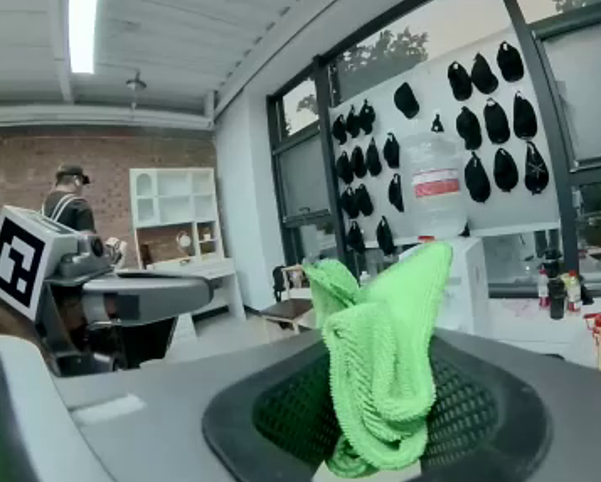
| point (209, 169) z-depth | 3.36 m |
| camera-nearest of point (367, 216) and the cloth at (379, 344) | the cloth at (379, 344) |
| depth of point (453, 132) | 1.27 m |
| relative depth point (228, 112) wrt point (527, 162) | 2.28 m |
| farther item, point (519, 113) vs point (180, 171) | point (180, 171) |
